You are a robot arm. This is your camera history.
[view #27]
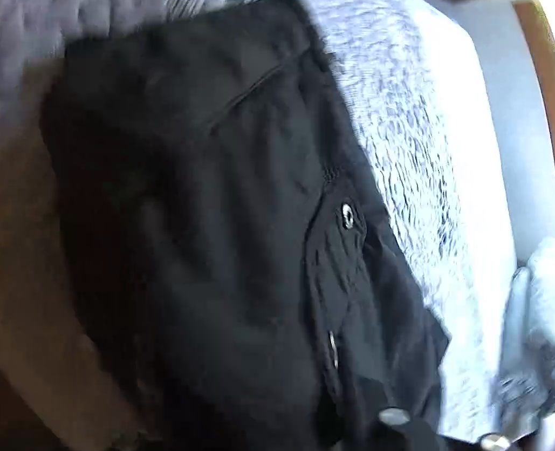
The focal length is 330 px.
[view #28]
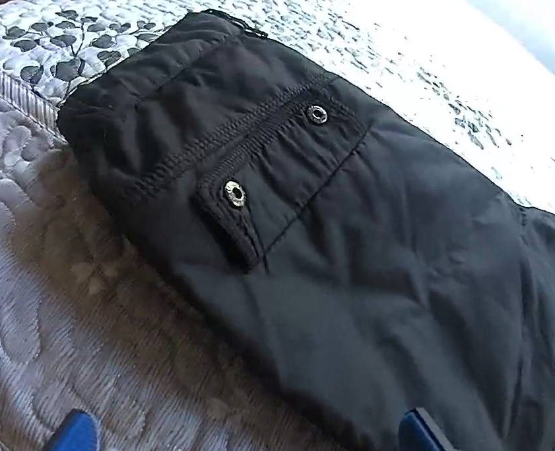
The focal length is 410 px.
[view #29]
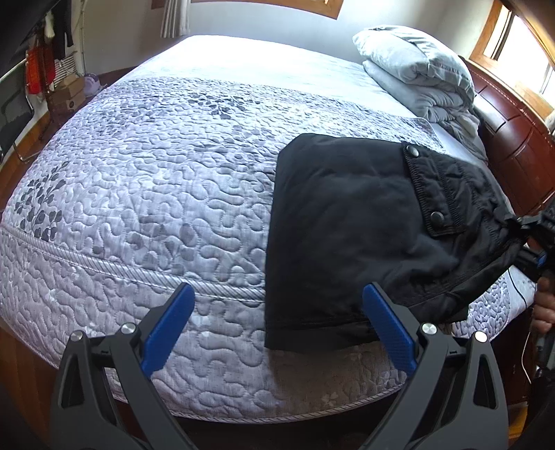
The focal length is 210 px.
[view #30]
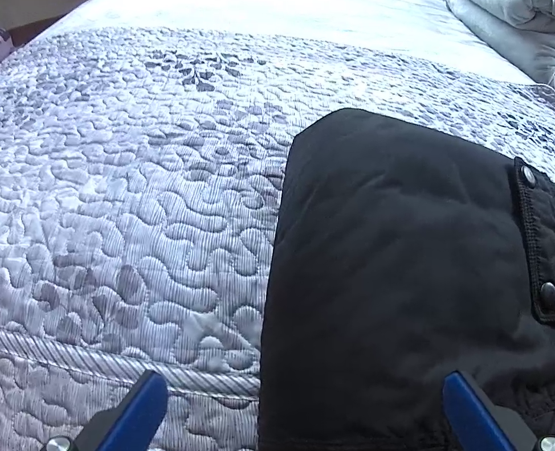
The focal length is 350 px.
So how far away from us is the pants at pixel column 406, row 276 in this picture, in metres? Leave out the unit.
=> 0.17
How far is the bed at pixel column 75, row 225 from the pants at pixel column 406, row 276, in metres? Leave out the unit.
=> 0.25
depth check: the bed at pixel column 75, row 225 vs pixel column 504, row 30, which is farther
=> pixel column 504, row 30
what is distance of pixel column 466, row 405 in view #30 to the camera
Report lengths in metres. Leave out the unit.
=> 0.09
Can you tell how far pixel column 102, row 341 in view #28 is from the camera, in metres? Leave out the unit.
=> 0.17
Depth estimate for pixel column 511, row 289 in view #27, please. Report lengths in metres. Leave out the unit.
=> 1.24
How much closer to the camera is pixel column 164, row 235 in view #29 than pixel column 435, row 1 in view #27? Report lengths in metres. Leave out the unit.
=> 1.37
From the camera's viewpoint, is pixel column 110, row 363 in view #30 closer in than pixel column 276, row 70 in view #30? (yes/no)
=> Yes
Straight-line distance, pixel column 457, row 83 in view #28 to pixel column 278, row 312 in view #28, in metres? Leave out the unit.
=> 0.60
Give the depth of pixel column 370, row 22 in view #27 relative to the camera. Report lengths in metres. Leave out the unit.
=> 0.40
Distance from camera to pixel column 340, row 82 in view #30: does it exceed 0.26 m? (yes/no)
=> Yes
